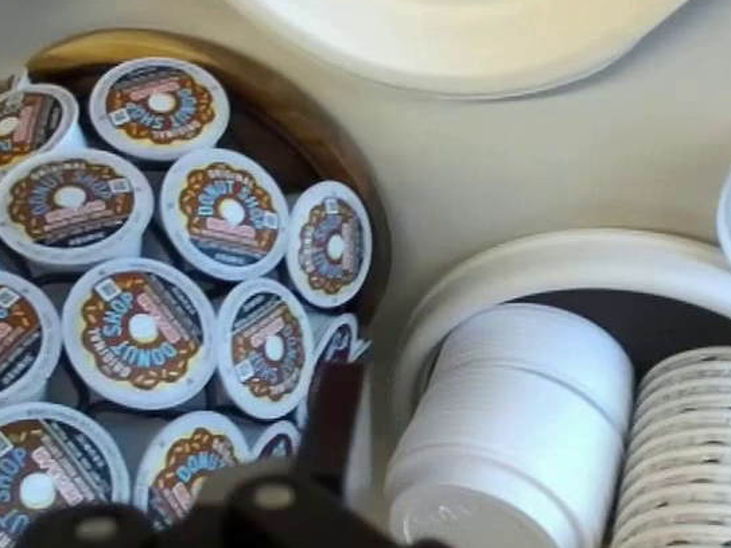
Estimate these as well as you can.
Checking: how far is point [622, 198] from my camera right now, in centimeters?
That's 40.8 cm.
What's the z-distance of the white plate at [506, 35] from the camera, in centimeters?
The camera is 36.0 cm from the white plate at [506, 35].
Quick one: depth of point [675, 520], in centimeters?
35.8 cm, roughly.
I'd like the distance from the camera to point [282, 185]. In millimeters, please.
391 mm.
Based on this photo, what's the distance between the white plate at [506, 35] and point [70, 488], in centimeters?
It's about 21.4 cm.
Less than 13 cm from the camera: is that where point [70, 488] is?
no
